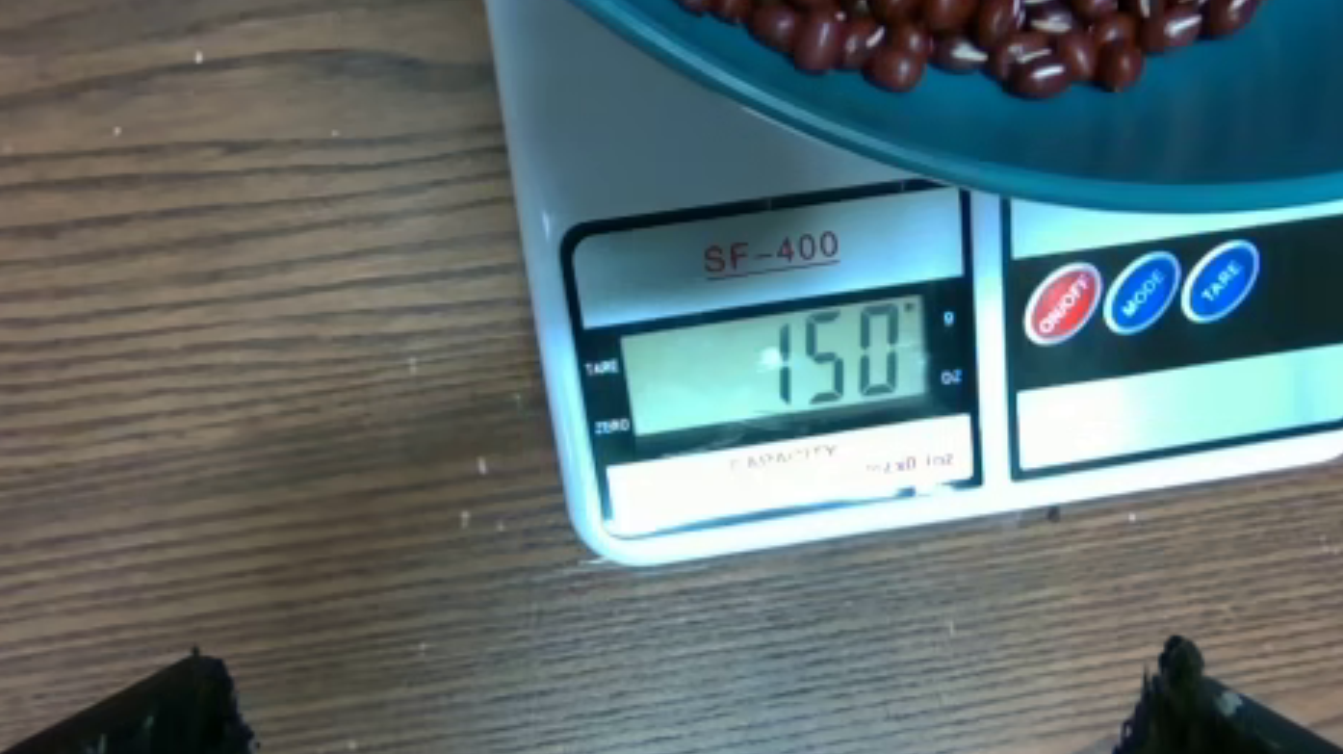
- How much is the width of the display in cm?
= 1.7
- Tell me how long the display is, end to end. I need it in cm.
= 5.1
- Looking at this photo, what's the depth of the display in cm?
= 16.2
